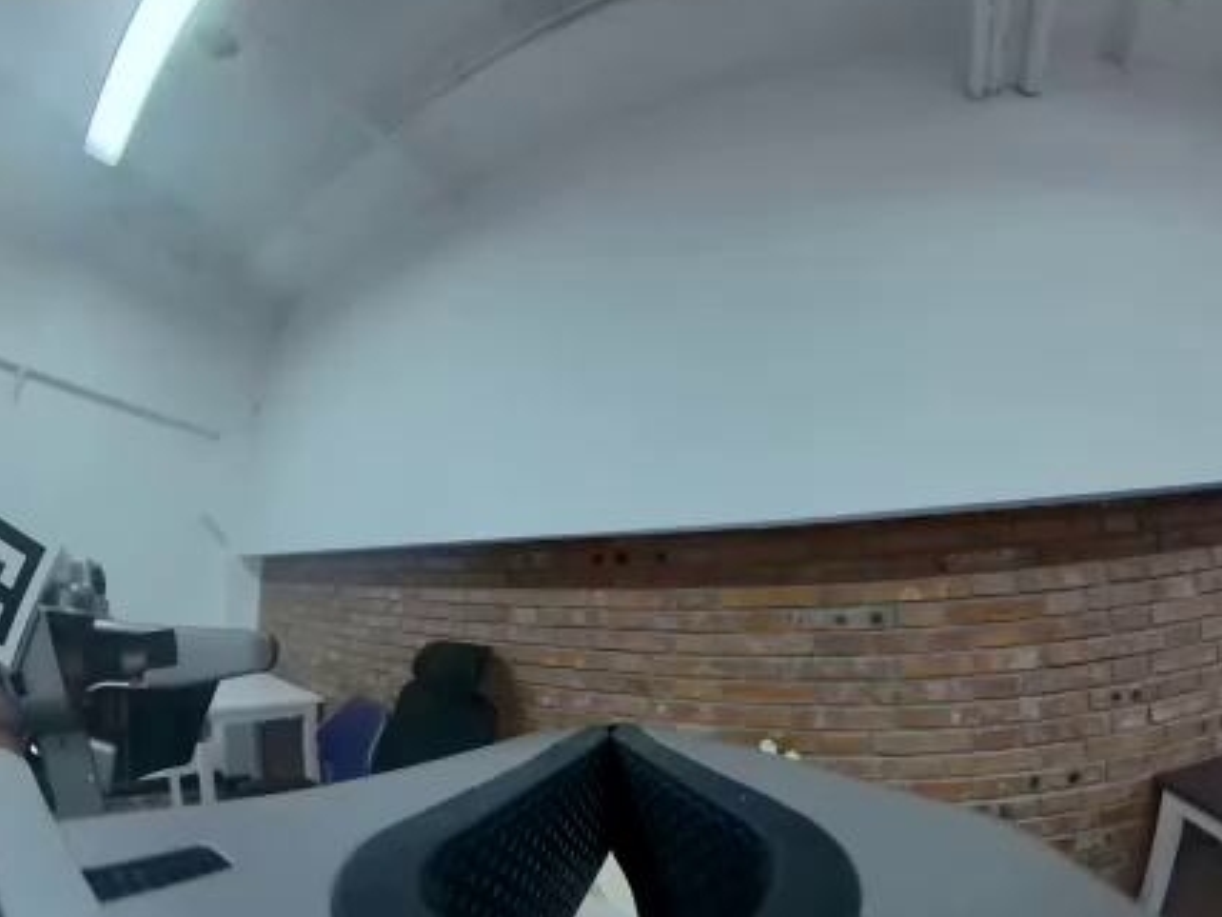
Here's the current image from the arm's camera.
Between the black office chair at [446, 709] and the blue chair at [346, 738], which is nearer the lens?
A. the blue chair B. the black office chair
B
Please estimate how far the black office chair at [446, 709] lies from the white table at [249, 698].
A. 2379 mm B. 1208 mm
B
